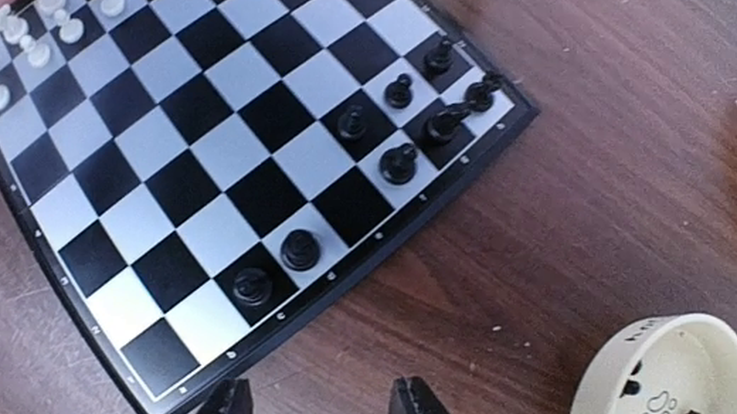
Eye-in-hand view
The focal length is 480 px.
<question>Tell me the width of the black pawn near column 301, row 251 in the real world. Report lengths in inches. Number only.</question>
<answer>0.7</answer>
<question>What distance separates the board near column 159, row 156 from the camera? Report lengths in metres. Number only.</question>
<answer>0.250</answer>
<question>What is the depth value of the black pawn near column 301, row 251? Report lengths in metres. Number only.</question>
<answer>0.230</answer>
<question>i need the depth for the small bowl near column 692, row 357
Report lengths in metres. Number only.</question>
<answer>0.220</answer>
